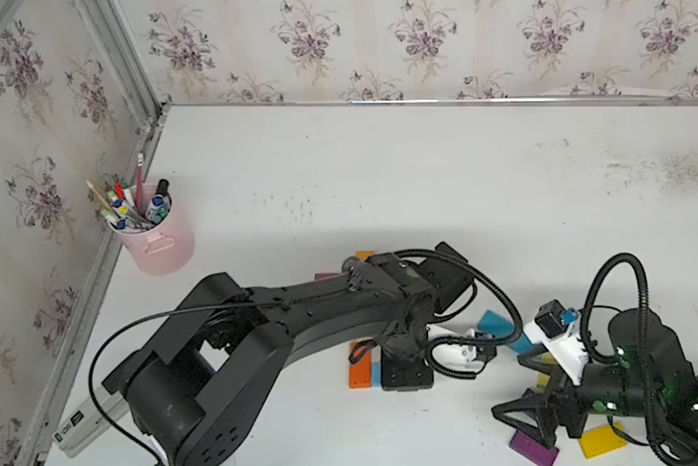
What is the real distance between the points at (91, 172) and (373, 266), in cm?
68.5
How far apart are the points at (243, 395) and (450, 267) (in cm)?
31.0
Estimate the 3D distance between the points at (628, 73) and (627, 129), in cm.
11.1
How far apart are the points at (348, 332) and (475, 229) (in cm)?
48.5
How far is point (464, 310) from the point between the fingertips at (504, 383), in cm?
11.1
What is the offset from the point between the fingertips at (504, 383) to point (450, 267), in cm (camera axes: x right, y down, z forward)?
-7.0, -16.0, -7.9
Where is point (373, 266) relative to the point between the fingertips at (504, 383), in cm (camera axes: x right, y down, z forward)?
-15.1, -17.0, -13.9
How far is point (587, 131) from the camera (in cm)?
126.8
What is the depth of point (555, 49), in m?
1.212
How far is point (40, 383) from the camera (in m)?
0.939
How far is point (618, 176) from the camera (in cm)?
113.5
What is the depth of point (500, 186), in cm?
111.7
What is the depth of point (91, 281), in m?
1.046
